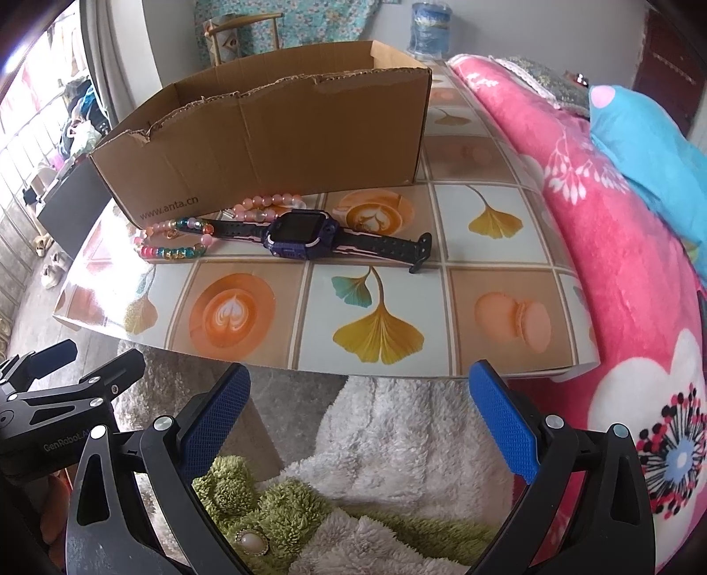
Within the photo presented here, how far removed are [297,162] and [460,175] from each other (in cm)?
15.9

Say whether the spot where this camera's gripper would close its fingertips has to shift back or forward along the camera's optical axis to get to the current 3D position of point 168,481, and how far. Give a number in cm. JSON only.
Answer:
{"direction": "back", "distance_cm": 8.9}

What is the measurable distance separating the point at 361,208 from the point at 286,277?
3.45 inches

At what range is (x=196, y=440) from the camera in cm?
6.3

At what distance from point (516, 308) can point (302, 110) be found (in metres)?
0.212

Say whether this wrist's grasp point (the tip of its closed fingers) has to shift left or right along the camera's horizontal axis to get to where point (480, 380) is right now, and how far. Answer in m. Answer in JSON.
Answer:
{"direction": "right", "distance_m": 0.049}

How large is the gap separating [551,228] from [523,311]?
0.358 ft

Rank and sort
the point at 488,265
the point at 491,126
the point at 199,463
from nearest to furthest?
1. the point at 199,463
2. the point at 488,265
3. the point at 491,126

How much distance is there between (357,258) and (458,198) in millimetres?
114

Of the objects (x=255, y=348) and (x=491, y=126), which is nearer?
(x=255, y=348)

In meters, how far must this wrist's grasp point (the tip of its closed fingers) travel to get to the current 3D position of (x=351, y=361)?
0.031

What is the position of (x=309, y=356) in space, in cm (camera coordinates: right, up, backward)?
(-3.1, -4.1, -16.0)

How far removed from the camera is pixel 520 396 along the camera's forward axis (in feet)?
0.260

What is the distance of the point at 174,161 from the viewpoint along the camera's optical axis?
0.554 feet

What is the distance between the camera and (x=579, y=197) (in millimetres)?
209

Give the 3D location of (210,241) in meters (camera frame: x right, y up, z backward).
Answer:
(-0.130, 0.042, -0.205)

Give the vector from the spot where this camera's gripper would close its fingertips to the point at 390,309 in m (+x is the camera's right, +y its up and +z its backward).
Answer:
(0.018, 0.024, -0.046)

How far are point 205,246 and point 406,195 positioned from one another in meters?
0.183

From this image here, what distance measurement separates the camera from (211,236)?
8.14 inches

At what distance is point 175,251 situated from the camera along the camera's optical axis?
0.651 feet

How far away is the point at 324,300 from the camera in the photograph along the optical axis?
0.589 ft

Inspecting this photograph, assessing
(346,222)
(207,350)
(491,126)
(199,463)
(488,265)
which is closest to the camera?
(199,463)

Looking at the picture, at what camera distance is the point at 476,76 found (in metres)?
0.389

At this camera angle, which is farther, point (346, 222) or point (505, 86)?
point (505, 86)

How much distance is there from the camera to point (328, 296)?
0.594 ft

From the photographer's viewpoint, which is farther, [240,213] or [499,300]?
[240,213]

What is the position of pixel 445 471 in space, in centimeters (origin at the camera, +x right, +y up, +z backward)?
(6.4, -13.8, -16.4)
